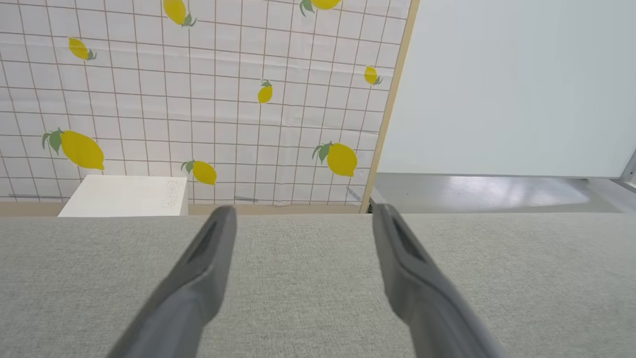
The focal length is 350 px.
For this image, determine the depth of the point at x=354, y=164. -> about 88.1 centimeters
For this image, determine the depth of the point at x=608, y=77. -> about 117.0 centimeters
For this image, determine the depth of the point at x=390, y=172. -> about 114.4 centimeters
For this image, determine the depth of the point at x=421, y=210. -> about 110.9 centimeters
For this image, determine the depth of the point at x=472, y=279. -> about 28.8 centimeters
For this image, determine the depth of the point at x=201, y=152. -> about 77.0 centimeters
